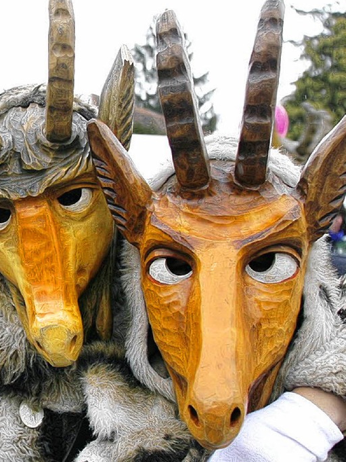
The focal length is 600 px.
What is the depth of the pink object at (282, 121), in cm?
222.1
